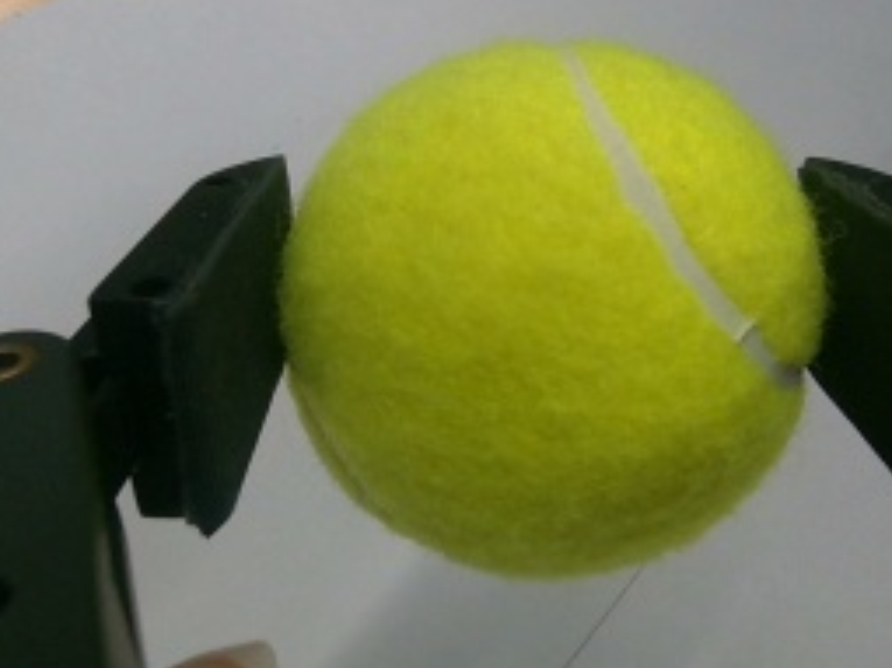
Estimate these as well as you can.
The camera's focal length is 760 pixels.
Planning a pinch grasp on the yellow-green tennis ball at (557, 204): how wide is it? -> ~67 mm
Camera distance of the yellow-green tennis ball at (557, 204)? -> ~81 mm
